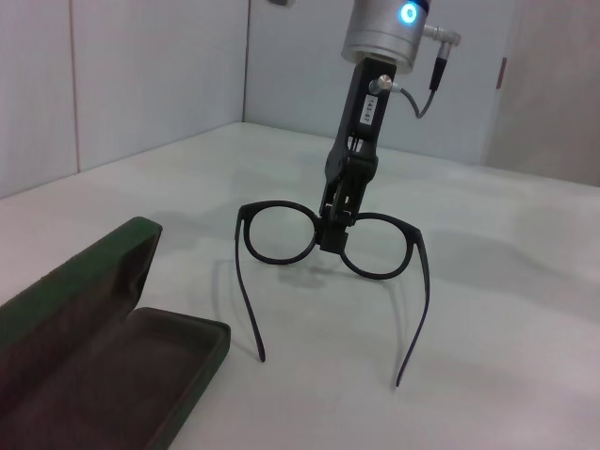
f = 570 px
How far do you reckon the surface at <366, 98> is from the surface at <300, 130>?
Straight line: 533 mm.
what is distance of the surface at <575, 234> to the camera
Somewhere near 614 mm.
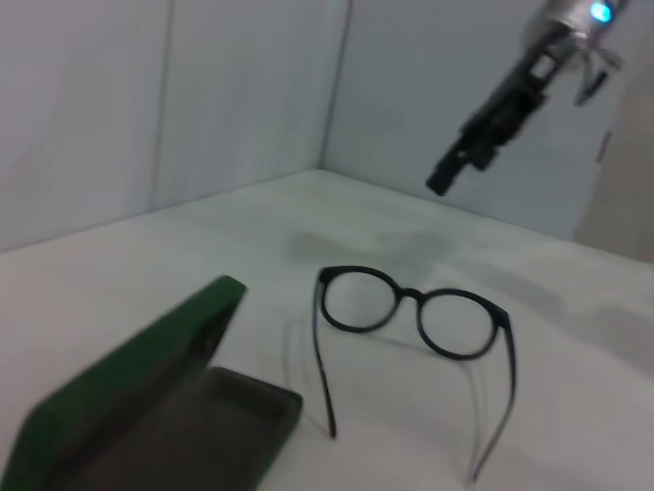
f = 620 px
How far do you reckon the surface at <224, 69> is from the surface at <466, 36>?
Straight line: 344 mm.
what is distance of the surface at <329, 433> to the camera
Somewhere near 369 mm.
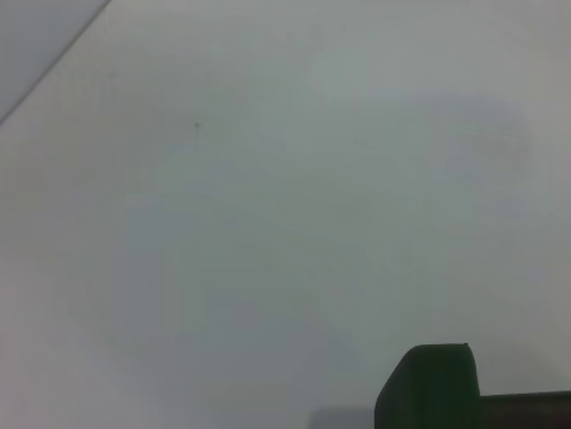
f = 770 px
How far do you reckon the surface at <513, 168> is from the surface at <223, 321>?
Straight line: 131 mm.
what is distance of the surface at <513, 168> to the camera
Somewhere near 310 mm.
